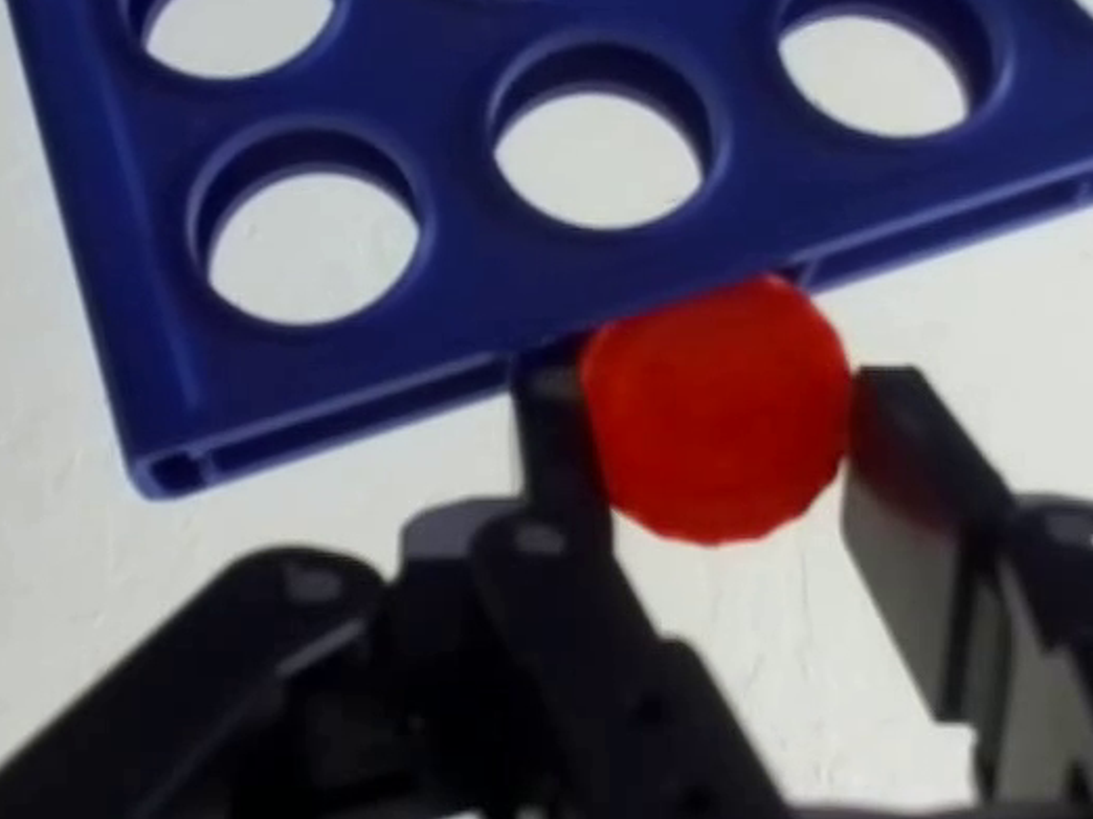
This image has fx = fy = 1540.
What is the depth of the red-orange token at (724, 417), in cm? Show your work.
True size ≈ 2.5 cm
Edges: (688, 301), (762, 535)
Apparent size = √((762 − 688)² + (535 − 301)²) = 245 px
Depth = focal length × true size ÷ apparent size = 1540 × 2.5 ÷ 245 = 15.7 cm
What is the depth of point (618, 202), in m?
0.42
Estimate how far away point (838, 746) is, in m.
0.37
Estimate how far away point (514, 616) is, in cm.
11.4
